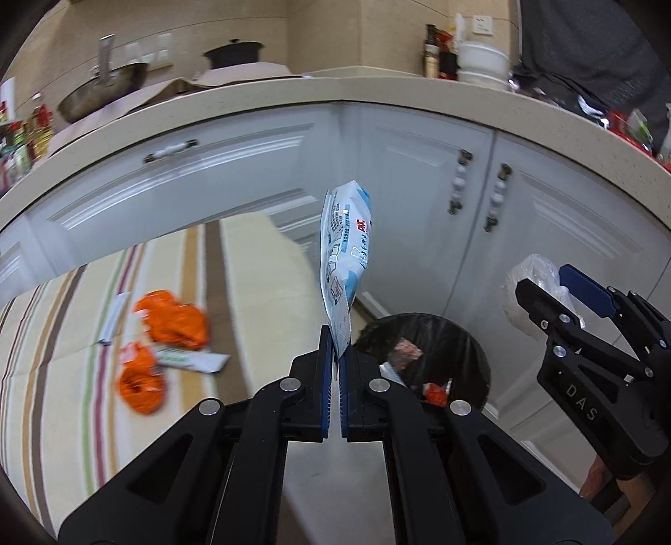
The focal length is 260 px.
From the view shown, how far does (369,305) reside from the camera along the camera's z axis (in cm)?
84.8

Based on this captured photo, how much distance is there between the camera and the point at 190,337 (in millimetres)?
187

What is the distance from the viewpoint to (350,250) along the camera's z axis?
13.3 cm

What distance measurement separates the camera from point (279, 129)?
516 mm

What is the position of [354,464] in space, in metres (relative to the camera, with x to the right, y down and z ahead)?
(0.011, 0.125, 0.134)

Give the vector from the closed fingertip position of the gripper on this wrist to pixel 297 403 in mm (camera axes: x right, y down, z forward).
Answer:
(-12, 7, -56)

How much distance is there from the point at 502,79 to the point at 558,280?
2.580ft

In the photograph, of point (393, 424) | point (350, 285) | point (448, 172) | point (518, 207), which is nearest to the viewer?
point (393, 424)

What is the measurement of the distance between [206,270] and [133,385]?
0.172 meters

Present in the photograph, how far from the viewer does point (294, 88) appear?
45.6 centimetres

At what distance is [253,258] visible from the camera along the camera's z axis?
306 mm

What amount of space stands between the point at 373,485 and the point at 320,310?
0.162m

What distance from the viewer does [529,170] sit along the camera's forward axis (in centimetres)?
28.5

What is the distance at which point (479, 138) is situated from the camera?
329mm

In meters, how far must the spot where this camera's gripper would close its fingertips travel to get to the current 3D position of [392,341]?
0.424

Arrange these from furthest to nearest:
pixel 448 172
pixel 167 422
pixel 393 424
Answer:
pixel 448 172 → pixel 167 422 → pixel 393 424

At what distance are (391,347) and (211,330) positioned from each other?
394 mm

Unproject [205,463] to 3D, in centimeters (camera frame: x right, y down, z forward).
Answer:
(-3.3, 4.8, 4.5)

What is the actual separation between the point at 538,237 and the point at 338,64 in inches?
29.90

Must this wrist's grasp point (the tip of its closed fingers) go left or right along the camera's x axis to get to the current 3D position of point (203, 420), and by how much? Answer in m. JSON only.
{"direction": "left", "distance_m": 0.038}

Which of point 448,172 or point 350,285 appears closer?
point 350,285

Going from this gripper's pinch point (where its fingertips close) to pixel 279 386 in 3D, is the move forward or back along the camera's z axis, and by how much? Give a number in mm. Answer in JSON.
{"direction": "back", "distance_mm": 54}

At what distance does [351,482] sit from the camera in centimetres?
12.3

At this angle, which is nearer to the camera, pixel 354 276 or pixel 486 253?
pixel 354 276

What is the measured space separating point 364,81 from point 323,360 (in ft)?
1.854

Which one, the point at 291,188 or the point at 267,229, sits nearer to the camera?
the point at 267,229

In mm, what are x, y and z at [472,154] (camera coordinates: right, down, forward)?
(225, -193, 355)
